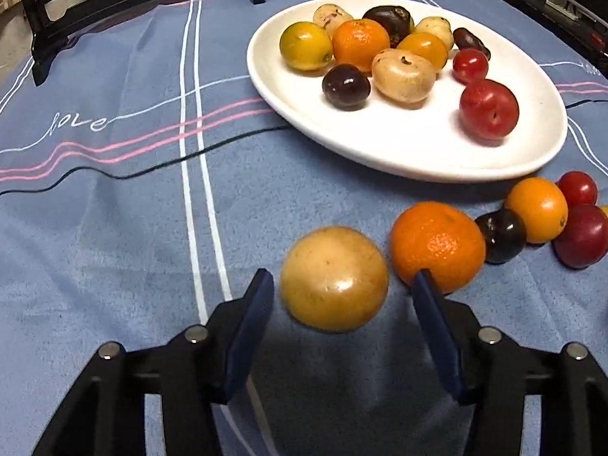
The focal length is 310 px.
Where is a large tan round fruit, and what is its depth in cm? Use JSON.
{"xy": [335, 279], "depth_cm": 11.6}
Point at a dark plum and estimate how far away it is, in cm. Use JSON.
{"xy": [503, 230], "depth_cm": 13.8}
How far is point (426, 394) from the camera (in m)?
0.110
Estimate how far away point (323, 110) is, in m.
0.202
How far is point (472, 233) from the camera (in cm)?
12.9
